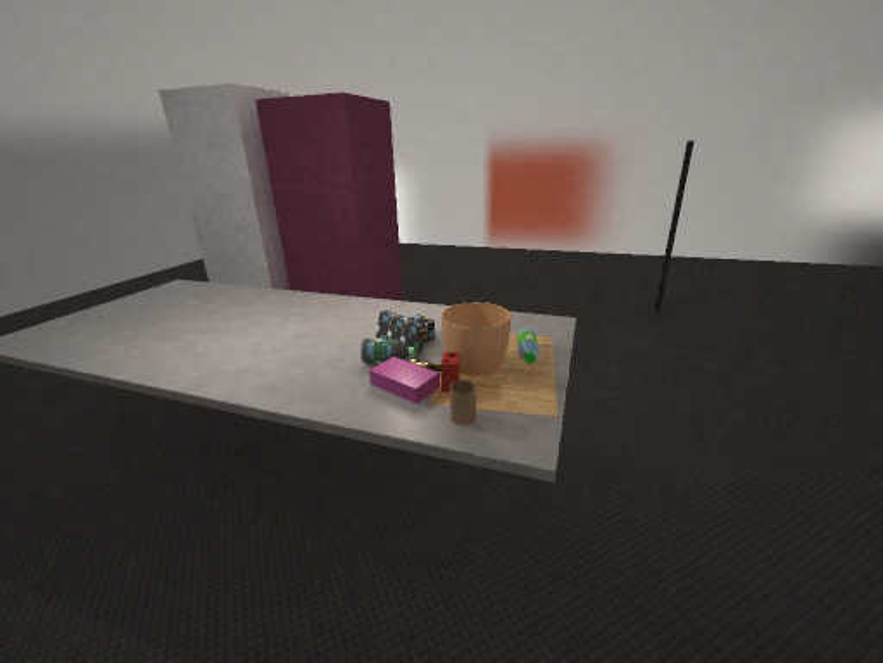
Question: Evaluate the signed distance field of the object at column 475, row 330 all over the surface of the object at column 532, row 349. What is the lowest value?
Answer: roughly 0.040m

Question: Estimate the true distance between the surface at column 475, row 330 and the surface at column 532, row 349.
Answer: roughly 0.203m

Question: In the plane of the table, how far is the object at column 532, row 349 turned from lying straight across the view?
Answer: roughly 83°

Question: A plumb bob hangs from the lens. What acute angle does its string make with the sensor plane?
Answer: roughly 24°

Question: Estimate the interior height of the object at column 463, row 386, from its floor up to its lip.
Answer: roughly 0.072m

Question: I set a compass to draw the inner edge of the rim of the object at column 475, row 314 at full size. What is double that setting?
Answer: roughly 0.179m

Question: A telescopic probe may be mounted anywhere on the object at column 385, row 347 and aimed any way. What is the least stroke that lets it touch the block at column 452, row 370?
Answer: roughly 0.114m

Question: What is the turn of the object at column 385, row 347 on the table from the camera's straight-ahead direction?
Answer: roughly 83°

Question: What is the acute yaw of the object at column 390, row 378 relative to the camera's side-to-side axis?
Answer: roughly 37°

